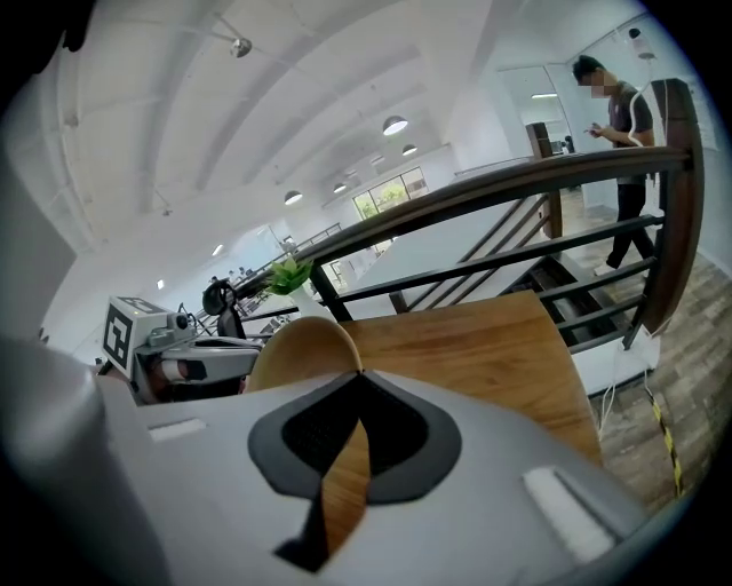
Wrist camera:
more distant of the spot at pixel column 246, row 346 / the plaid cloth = Plaid cloth not visible.
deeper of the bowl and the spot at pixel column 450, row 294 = The spot at pixel column 450, row 294.
